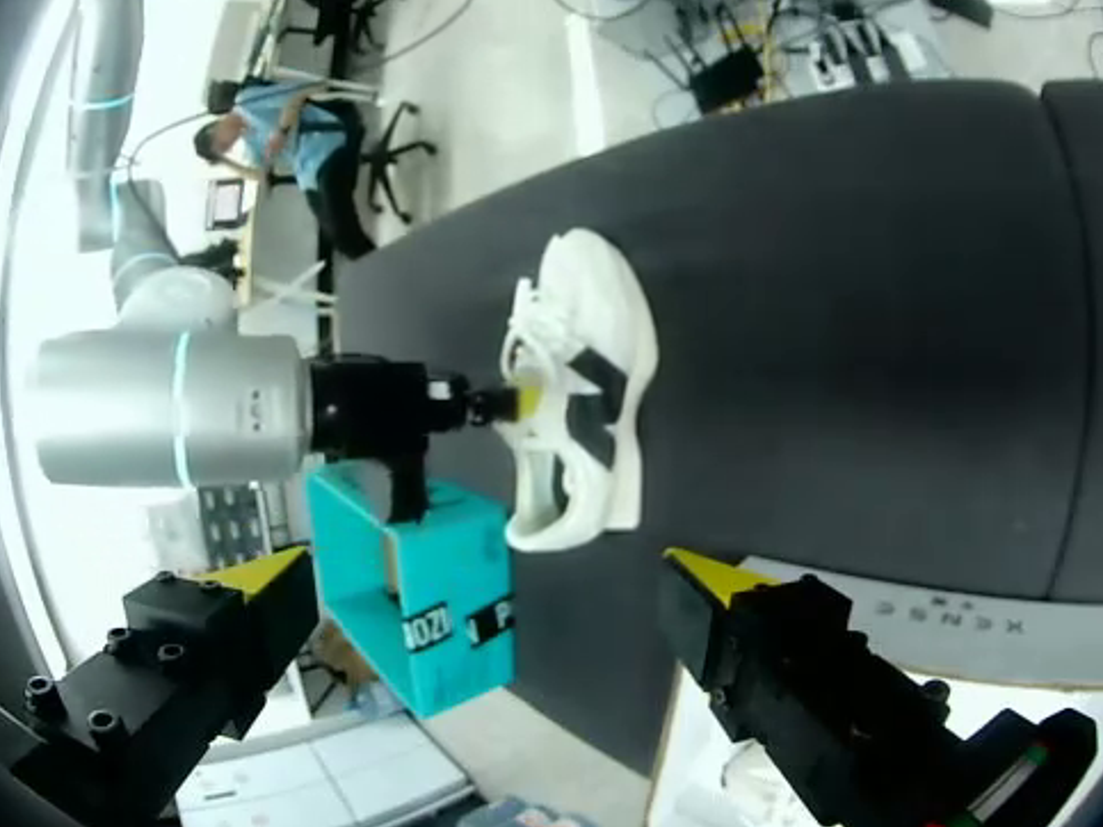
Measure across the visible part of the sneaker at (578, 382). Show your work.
True span ≈ 28.2 cm
Endpoints: (578, 229), (578, 544)
Span in pixels = 544 - 229 = 315 px
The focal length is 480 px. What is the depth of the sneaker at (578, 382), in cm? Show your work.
Depth = focal length × true span / span in pixels = 480 × 28.2 / 315 = 43.0 cm
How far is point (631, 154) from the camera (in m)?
0.41
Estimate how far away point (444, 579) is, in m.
0.54
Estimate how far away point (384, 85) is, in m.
2.58
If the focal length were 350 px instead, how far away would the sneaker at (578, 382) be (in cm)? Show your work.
Depth = focal length × true span / span in pixels = 350 × 28.2 / 315 = 31.3 cm
